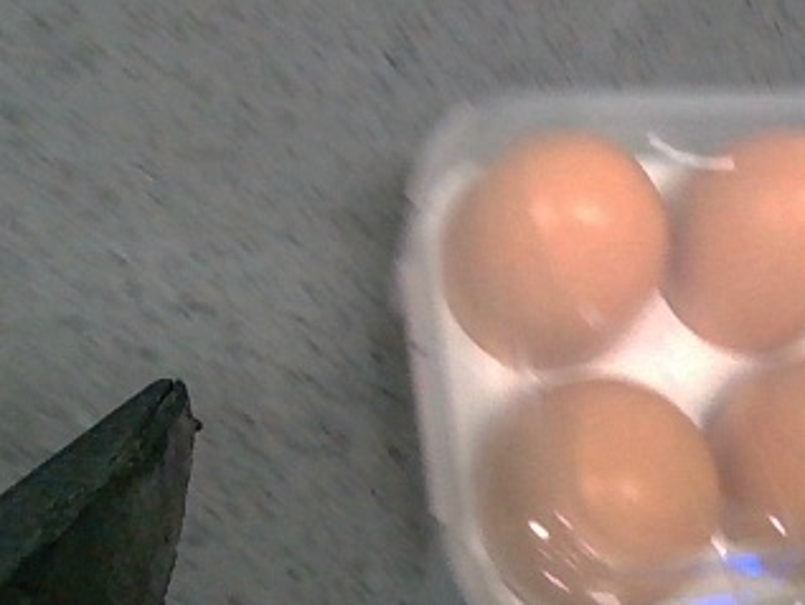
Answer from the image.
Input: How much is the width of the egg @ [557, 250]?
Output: 3.7 centimeters.
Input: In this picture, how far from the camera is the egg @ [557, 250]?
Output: 17.4 centimeters.
